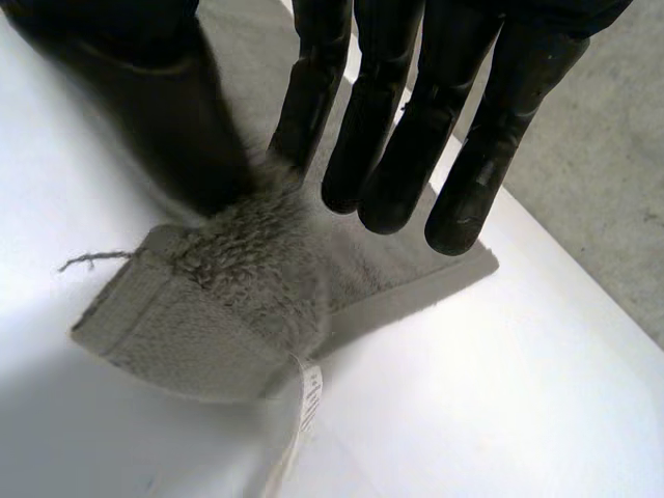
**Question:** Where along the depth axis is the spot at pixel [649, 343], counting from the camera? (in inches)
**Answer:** ~21.7 inches

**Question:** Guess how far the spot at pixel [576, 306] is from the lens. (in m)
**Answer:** ~0.498 meters

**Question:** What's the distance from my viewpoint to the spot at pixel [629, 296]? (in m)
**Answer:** ~0.572 meters

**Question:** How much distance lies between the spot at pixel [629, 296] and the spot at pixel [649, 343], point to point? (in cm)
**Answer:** ~6.7 centimeters

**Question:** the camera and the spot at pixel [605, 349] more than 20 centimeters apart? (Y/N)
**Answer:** Y

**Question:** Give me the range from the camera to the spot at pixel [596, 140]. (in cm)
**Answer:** ~54.7 centimeters

